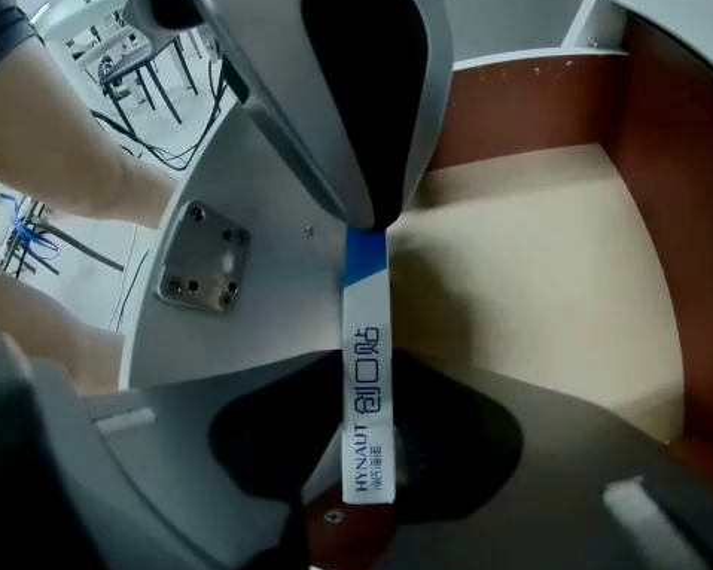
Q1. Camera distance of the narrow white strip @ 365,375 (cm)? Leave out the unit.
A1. 10.5

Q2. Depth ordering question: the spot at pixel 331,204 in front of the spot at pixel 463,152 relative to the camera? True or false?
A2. True

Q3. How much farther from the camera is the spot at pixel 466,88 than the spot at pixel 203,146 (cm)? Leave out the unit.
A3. 3.1

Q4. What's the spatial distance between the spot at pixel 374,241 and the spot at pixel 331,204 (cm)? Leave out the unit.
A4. 4.6

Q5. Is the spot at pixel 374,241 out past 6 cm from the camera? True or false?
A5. True

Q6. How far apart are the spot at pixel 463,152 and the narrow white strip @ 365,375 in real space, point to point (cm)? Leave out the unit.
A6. 20.8

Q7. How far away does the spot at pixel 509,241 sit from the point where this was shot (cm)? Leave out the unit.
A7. 15.9

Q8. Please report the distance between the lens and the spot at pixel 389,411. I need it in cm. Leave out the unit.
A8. 10.0

